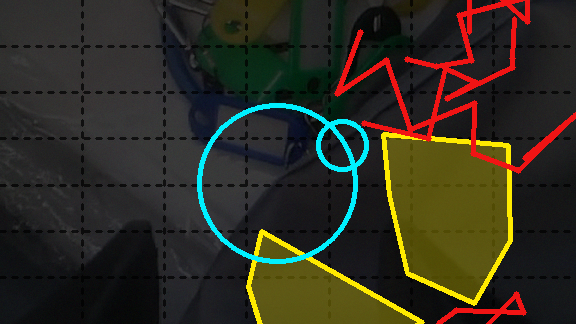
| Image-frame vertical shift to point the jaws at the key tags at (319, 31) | Up |
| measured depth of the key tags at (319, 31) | 0.22 meters |
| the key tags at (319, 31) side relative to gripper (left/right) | Right |
